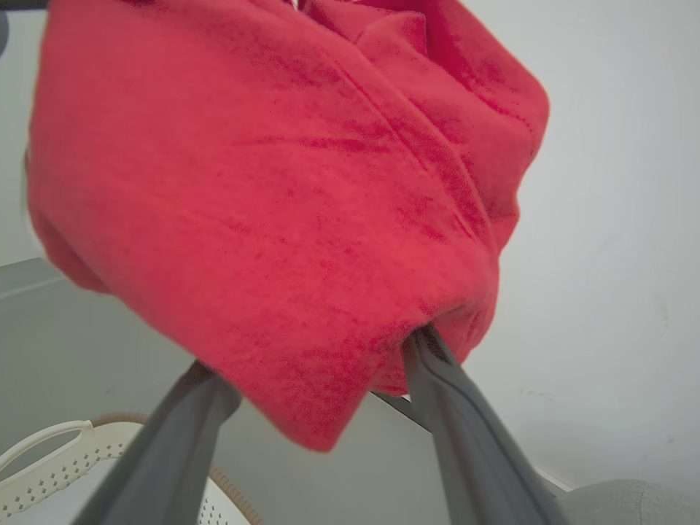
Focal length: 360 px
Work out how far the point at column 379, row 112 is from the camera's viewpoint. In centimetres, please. about 9.1 centimeters
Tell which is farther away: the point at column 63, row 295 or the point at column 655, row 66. the point at column 63, row 295
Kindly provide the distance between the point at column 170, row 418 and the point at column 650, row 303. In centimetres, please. about 61.6 centimeters
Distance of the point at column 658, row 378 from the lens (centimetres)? about 50.3 centimeters
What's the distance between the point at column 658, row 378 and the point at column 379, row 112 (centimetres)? about 63.2 centimeters
